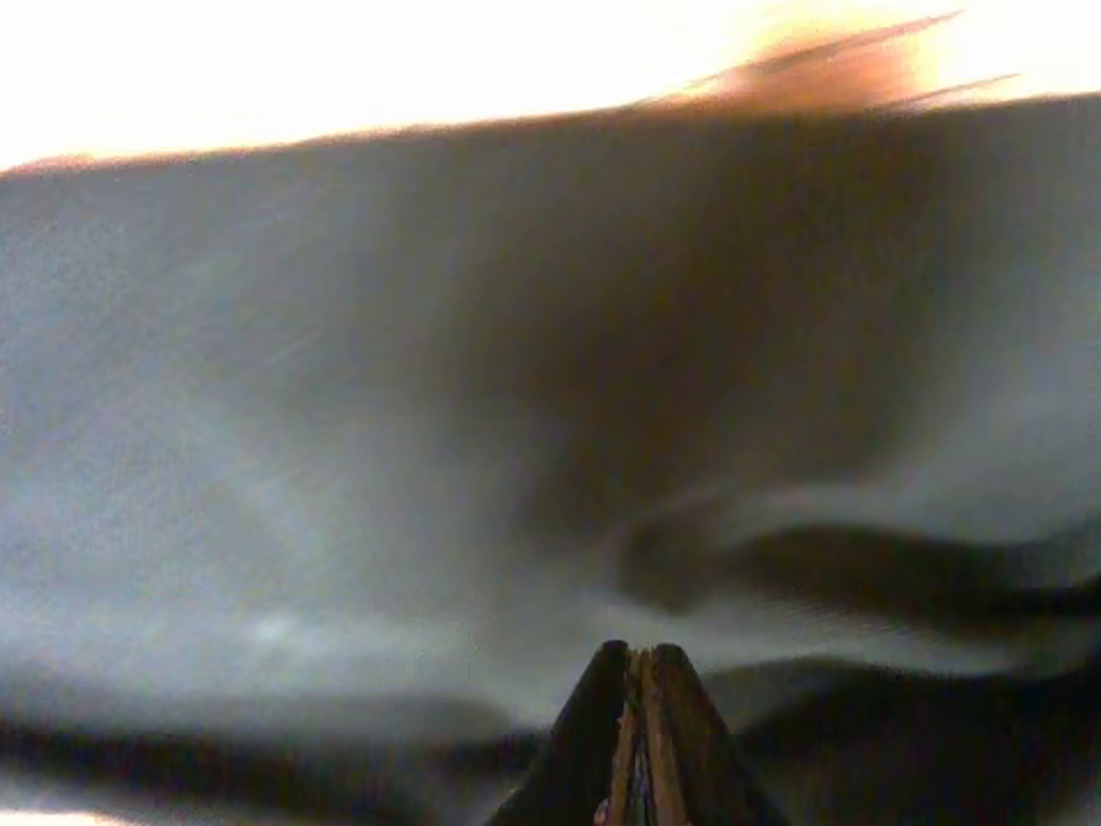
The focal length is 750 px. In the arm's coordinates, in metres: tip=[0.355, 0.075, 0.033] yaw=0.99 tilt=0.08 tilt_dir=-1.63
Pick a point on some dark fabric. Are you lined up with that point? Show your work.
Dark fabric: pixel (423, 409)
Spot straight below the gripper: (654, 509)
Offset right in the picture ~ -0.040 m
Offset up in the picture ~ 0.017 m
Picture right, in the arm's axes = (cos(yaw), sin(yaw)) = (cos(0.99), sin(0.99)) = (0.549, 0.836)
Picture up, in the arm's axes = (-sin(yaw), cos(yaw)) = (-0.836, 0.549)
Move = offset right * picture right + offset up * picture up = -0.040 * (0.549, 0.836) + 0.017 * (-0.836, 0.549) = (-0.036, -0.024) m
Goal = tip + move = (0.355, 0.075) + (-0.036, -0.024) = (0.319, 0.051) m
Distance to move = sqrt((-0.036)**2 + (-0.024)**2) = 0.043 m
Lined up (within 0.02 m)? 0.043 >= 0.02, so no
